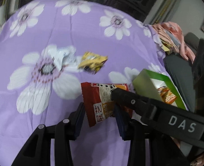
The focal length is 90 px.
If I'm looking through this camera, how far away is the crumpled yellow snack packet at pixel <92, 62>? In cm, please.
Roughly 21.9 cm
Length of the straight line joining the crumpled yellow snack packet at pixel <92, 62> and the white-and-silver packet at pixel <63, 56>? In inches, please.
Roughly 3.2 in
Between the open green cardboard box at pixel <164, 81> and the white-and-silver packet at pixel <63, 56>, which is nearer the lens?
The white-and-silver packet
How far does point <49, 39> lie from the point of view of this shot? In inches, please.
Roughly 11.3 in
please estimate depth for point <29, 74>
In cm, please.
Roughly 17.0 cm
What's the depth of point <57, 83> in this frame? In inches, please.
Roughly 7.6 in
